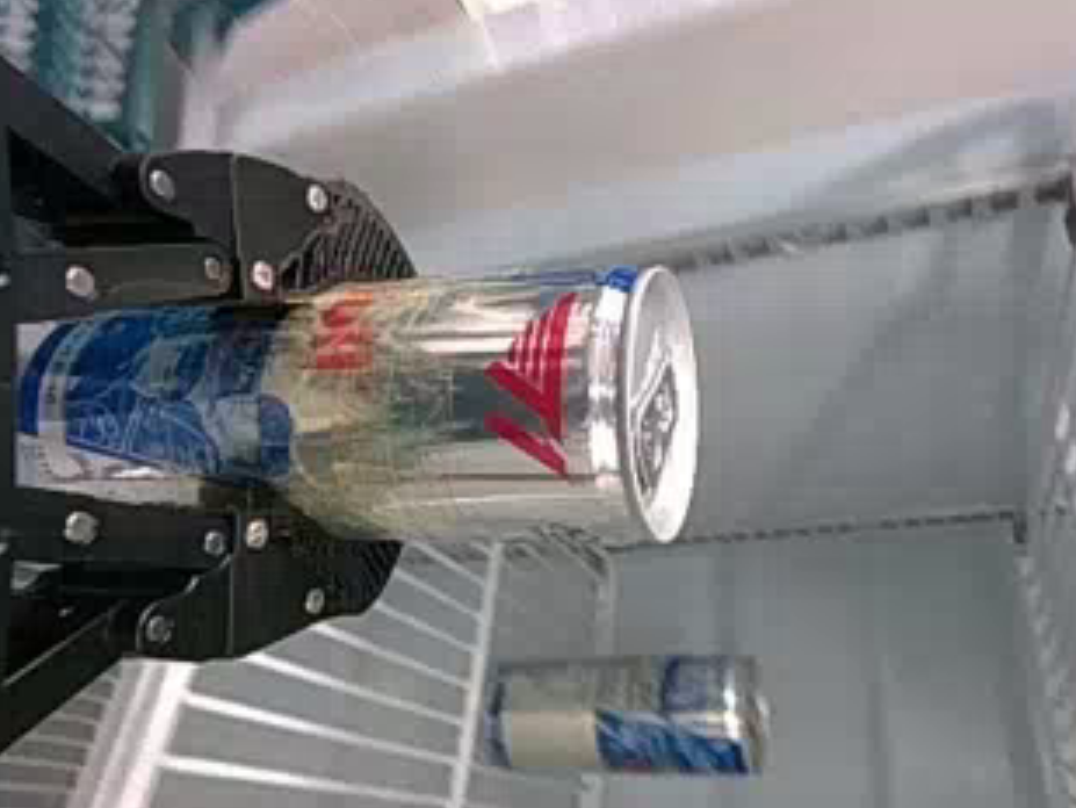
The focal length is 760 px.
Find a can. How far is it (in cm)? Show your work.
Pixel: (614, 712)
Opposite edges: (485, 715), (767, 715)
Size in pixels = 767 − 485 = 282 px
Physical size ≈ 13.4 cm
Depth = focal length × physical size / size in pixels = 760 × 13.4 / 282 = 36.1 cm
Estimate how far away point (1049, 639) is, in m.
0.428
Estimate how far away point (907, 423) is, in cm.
38.8
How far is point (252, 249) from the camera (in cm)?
13.1
